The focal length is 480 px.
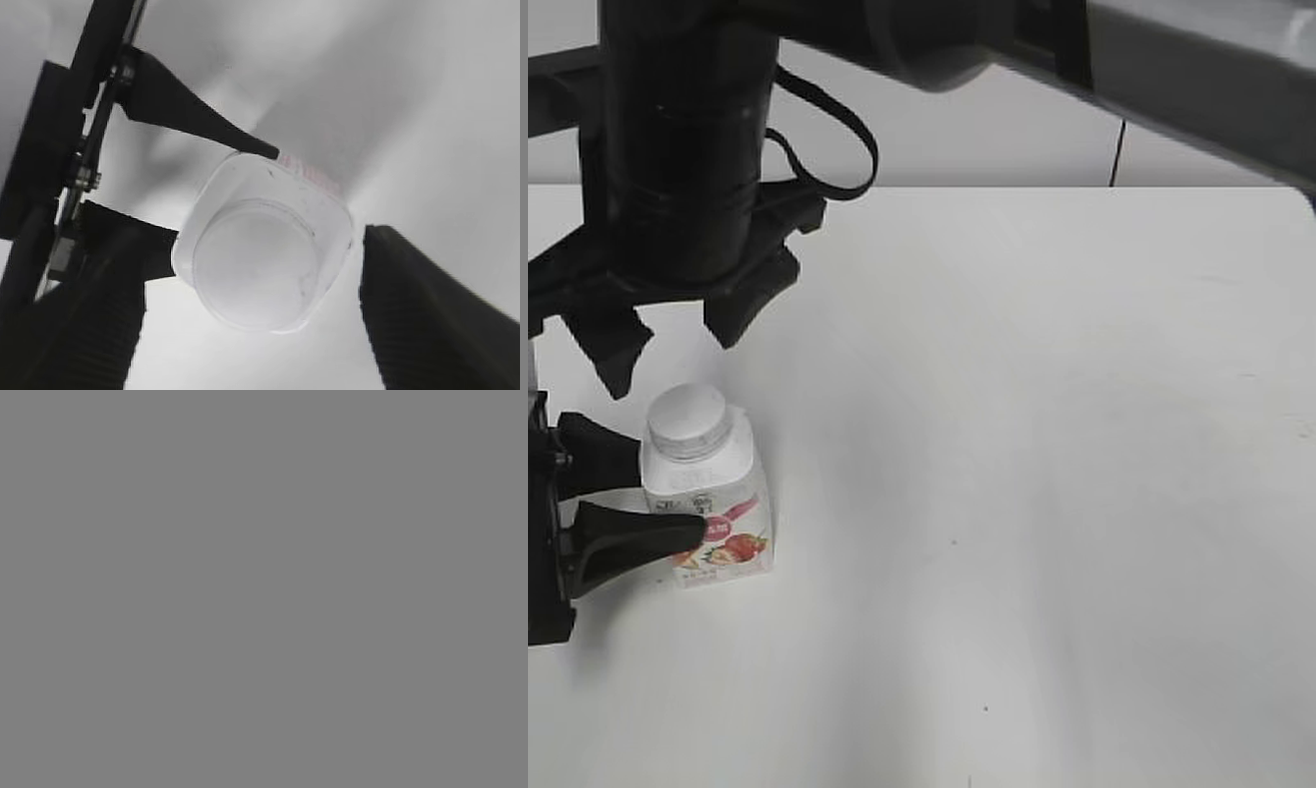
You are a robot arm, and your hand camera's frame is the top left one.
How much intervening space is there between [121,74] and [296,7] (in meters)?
0.126

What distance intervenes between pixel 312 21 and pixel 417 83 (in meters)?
0.066

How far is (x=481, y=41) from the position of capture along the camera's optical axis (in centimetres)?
25.0

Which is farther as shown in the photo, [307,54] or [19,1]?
[307,54]

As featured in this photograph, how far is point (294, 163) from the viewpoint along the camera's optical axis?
206mm

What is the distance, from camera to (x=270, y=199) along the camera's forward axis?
0.167 metres

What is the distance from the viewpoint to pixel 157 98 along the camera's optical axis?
17.9 centimetres

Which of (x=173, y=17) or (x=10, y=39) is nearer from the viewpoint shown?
(x=10, y=39)

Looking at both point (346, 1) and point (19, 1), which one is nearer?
point (19, 1)

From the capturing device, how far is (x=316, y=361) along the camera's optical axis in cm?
29.0

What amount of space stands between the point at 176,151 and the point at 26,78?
0.188m

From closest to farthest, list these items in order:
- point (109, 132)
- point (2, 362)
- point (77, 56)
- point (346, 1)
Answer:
point (2, 362), point (77, 56), point (346, 1), point (109, 132)

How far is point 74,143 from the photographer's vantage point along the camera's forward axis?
16.2 cm

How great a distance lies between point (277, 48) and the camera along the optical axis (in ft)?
0.863

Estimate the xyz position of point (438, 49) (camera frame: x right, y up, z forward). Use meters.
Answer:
(0.095, 0.077, 0.253)

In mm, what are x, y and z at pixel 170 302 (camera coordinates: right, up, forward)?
(-54, -64, 296)

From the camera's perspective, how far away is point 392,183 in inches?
10.57

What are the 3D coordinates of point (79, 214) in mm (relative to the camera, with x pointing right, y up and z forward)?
(-78, -8, 211)

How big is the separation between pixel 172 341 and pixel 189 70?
16.3 centimetres

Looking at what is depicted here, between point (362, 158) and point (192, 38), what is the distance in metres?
0.117

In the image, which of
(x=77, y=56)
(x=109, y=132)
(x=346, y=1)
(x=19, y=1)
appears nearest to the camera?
(x=19, y=1)

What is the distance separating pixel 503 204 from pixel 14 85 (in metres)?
0.249

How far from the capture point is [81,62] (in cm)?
16.3
